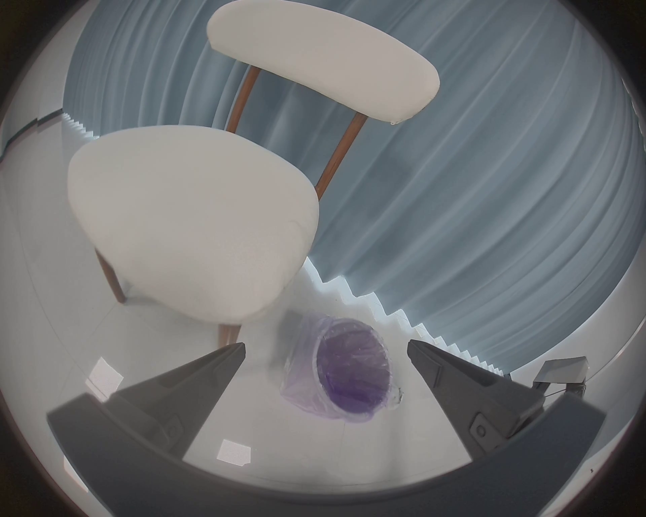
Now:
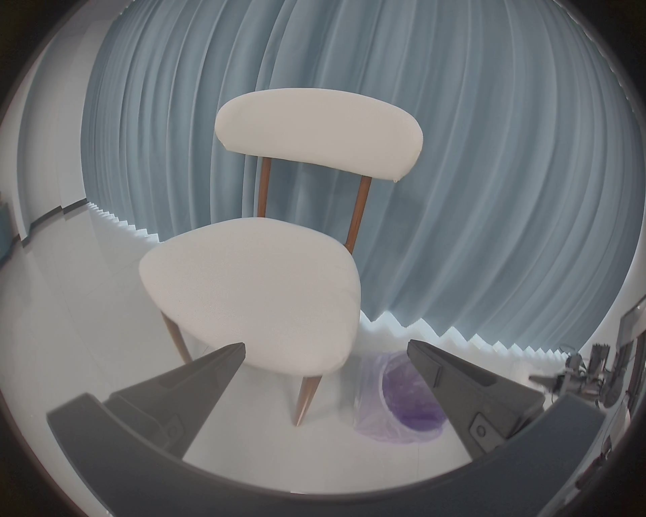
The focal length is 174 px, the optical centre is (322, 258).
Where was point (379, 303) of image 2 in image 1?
[335, 265]
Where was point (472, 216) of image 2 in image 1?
[458, 204]
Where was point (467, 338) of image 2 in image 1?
[413, 324]
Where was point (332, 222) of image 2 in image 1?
[308, 163]
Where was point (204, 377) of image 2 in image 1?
on the gripper
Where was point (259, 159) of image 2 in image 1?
[247, 71]
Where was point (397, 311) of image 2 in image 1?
[351, 278]
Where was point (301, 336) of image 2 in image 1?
[212, 260]
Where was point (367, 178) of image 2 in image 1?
[362, 116]
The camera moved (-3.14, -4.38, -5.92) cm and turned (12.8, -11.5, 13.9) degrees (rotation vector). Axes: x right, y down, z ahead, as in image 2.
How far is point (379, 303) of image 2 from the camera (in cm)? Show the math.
In image 1: (335, 265)
Lens distortion: small
Corrected for the turn = (335, 265) rotated by (-12.8, 11.5, -13.9) degrees = (378, 298)
Disparity in y = 298 − 303 = -5 px, too small to triangulate
Depth by eye ≈ 70.5 cm
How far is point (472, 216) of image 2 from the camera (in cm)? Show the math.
In image 1: (458, 204)
Lens distortion: too large to triangulate
Depth by eye ≈ 45.6 cm
